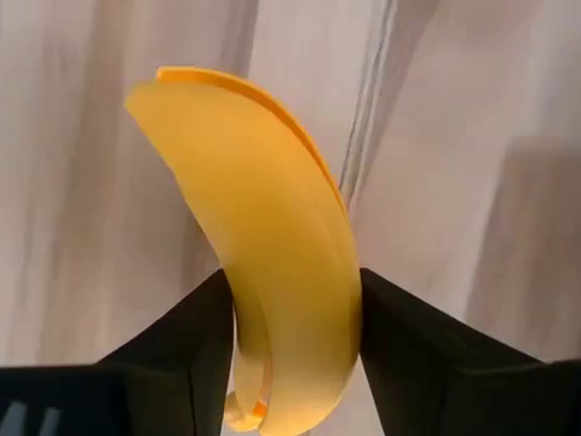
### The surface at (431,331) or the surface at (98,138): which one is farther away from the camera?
surface at (98,138)

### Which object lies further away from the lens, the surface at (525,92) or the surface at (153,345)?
surface at (525,92)

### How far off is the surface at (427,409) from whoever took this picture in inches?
2.6

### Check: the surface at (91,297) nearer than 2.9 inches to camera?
no

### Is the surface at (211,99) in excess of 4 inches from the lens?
no

